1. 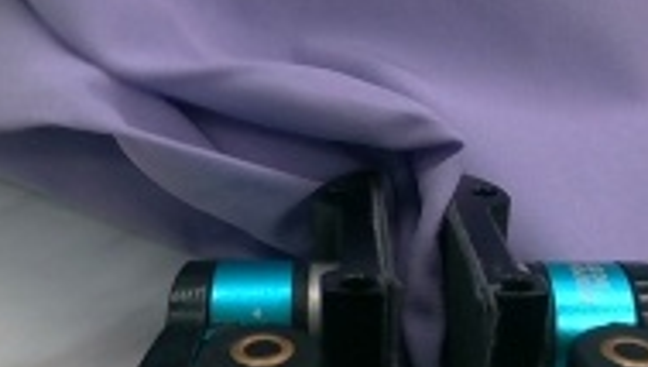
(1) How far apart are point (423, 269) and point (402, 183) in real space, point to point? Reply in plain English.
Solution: Straight line: 1.3 cm.
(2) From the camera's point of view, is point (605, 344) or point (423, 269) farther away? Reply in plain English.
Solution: It would be point (423, 269).
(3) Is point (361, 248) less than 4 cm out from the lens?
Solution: Nope
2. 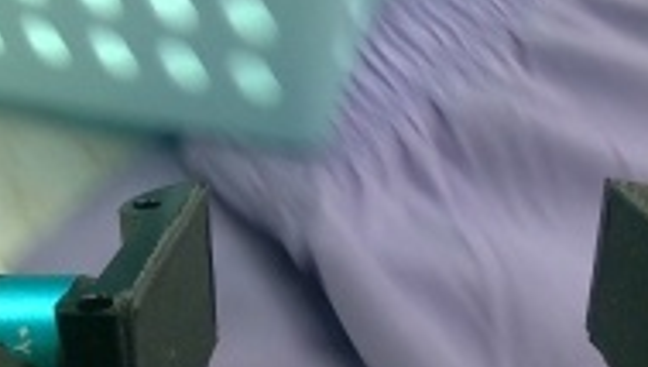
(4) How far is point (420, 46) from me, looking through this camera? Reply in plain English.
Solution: Looks like 22.7 cm.
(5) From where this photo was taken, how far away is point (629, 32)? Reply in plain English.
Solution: It's 24.7 cm away.
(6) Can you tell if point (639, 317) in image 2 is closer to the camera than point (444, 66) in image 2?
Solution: Yep
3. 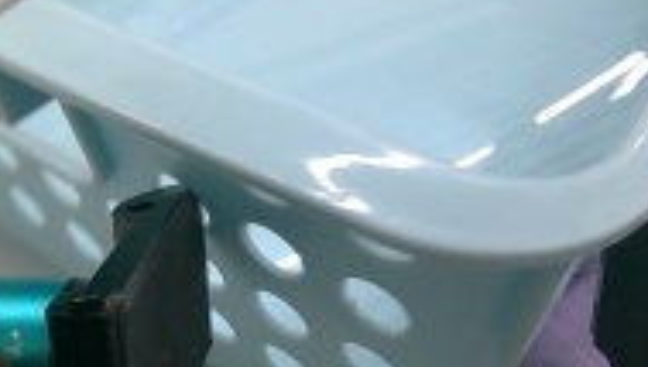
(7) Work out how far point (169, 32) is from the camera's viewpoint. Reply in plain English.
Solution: Roughly 22.7 cm from the viewpoint.
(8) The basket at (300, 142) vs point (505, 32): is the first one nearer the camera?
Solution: Yep
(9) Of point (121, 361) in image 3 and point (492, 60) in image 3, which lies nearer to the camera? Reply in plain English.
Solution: Point (121, 361) in image 3, it seems.
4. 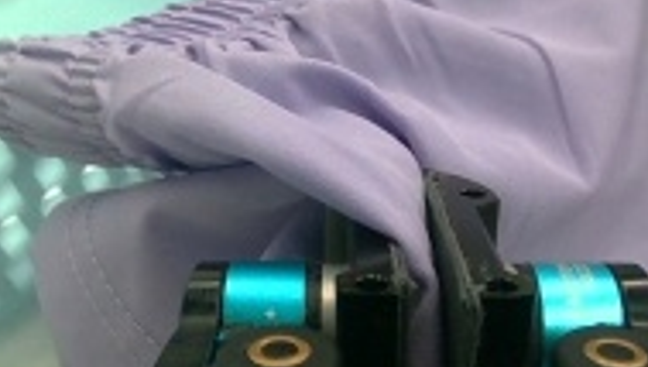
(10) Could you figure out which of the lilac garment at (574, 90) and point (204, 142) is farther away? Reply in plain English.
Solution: The more distant is the lilac garment at (574, 90).
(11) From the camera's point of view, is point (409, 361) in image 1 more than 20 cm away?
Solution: Nope
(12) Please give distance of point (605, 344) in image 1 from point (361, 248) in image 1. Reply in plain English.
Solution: approx 2.8 cm
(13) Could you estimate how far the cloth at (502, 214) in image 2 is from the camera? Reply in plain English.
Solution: It's 19.0 cm away.
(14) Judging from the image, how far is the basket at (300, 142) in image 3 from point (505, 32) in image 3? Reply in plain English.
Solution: Looks like 17.7 cm.
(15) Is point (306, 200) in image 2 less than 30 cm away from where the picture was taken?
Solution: Yep
